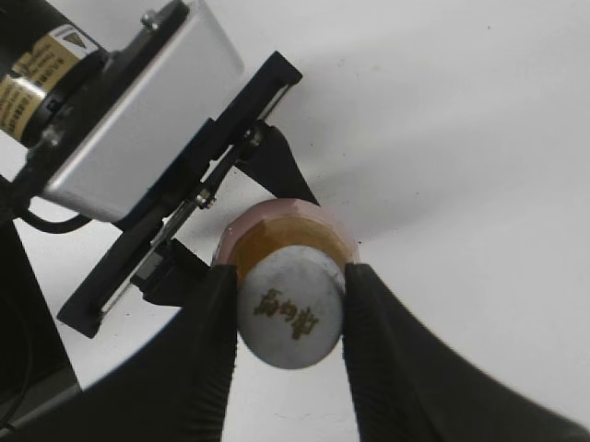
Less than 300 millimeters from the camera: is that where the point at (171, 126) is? yes
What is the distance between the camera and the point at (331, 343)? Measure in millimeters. 109 millimeters
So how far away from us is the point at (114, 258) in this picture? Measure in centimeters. 19.5 centimeters
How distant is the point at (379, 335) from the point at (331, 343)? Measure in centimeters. 2.8 centimeters
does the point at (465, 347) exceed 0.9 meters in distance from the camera no
